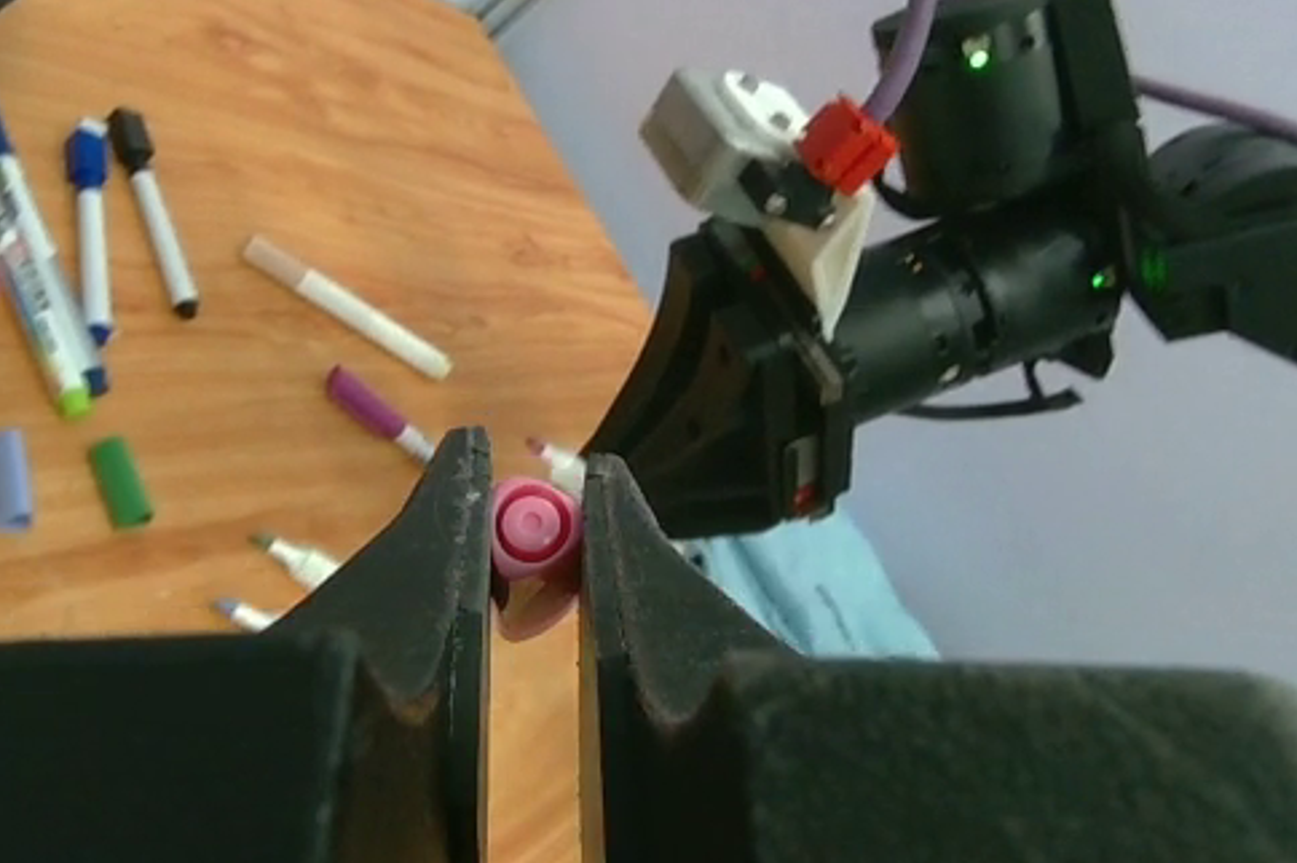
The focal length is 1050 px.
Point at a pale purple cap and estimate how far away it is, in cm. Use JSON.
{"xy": [1, 478], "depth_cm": 30.9}
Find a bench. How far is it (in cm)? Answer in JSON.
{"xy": [288, 36], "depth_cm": 63.9}
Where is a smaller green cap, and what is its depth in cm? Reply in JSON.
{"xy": [121, 483], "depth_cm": 34.2}
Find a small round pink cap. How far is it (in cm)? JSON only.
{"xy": [531, 532], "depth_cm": 12.3}
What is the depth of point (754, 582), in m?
0.632
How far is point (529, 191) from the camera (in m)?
0.796
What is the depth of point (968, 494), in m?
0.791
